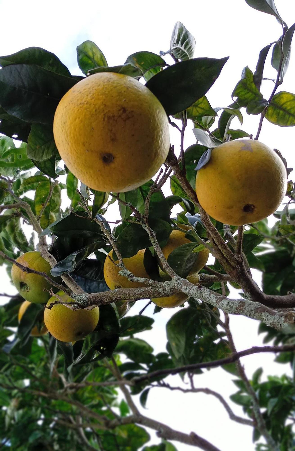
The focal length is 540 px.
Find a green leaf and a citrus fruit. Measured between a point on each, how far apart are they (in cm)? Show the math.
Green leaf: pixel (181, 79), depth ≈ 41.4 cm
Citrus fruit: pixel (111, 131), depth ≈ 37.3 cm
Offset in the image plane ≈ 6.9 cm
Depth offset = 41.4 - 37.3 = 4.1 cm
Straight-line distance = sqrt(offset in the image plane^2 + depth offset^2) = sqrt(6.9^2 + 4.1^2) = 8.0 cm
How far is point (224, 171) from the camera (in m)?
0.413
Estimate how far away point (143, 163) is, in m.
0.387
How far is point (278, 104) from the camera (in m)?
0.514
